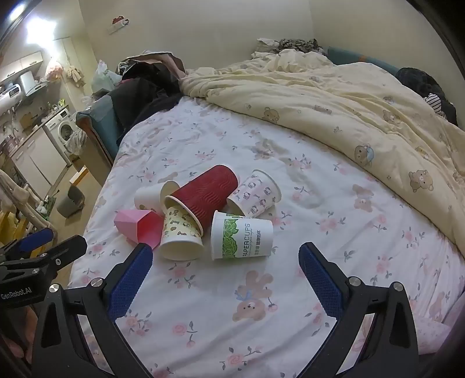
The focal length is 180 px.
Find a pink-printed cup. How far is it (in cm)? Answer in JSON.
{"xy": [256, 194], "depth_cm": 27.4}
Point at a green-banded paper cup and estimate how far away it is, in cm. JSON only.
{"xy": [242, 235], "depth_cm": 22.7}
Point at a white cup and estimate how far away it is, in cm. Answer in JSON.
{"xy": [148, 198], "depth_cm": 30.6}
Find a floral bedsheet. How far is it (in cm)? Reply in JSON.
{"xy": [319, 203], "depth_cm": 29.3}
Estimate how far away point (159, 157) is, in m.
0.48
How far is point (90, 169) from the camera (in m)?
0.82
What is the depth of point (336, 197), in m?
0.29
